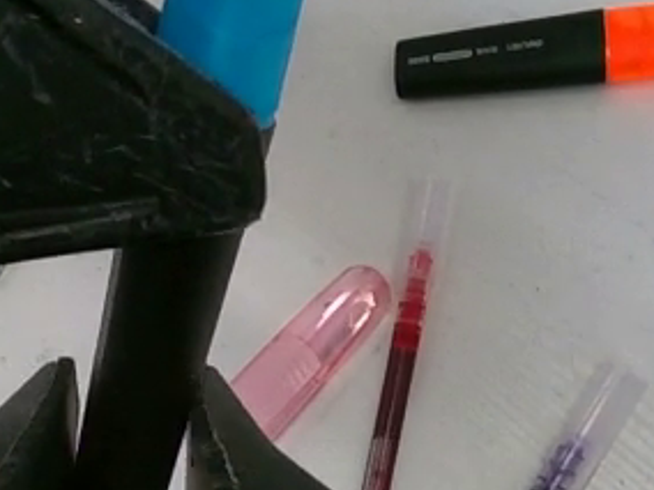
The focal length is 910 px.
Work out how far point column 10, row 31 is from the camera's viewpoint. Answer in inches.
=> 3.4 in.
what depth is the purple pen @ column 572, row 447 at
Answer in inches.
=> 12.1 in.
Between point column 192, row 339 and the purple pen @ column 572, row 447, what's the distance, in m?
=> 0.218 m.
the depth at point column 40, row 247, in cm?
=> 9.3 cm.
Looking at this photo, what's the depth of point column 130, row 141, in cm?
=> 9.3 cm.
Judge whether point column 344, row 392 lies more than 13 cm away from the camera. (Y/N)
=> Y.
